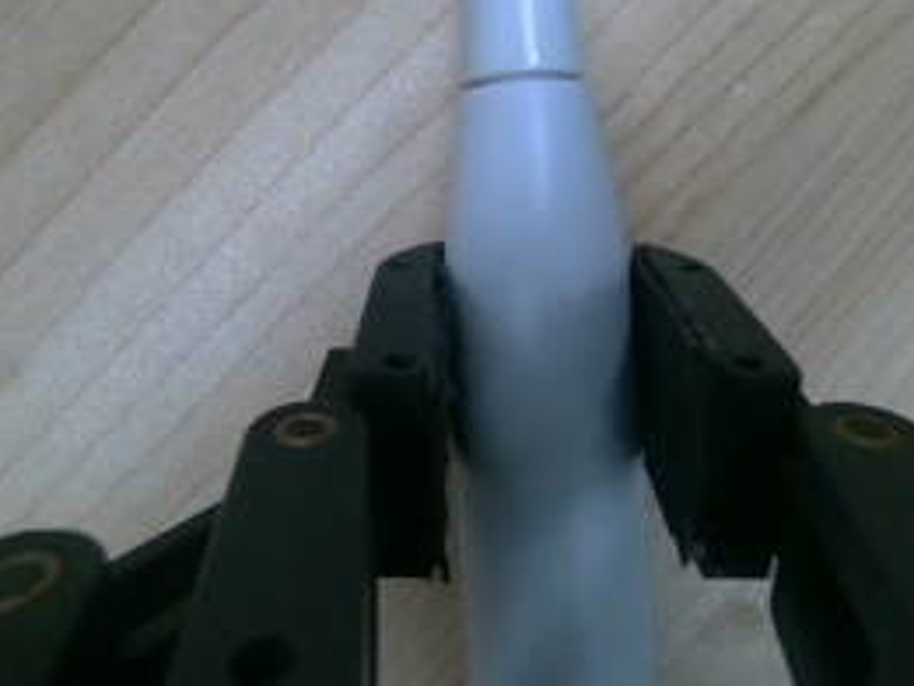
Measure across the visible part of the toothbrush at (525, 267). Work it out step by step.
Actual size ≈ 2.1 cm
Edge pixels: (450, 273), (628, 261)
Apparent size = √((628 − 450)² + (273 − 261)²) = 178 px
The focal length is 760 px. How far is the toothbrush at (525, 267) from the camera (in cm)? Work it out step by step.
Depth = focal length × actual size / apparent size = 760 × 2.1 / 178 = 9.0 cm
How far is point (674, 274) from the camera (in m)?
0.086
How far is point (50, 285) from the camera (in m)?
0.112
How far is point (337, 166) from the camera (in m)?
0.110
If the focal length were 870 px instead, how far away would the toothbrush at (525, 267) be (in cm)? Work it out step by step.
Depth = focal length × actual size / apparent size = 870 × 2.1 / 178 = 10.3 cm
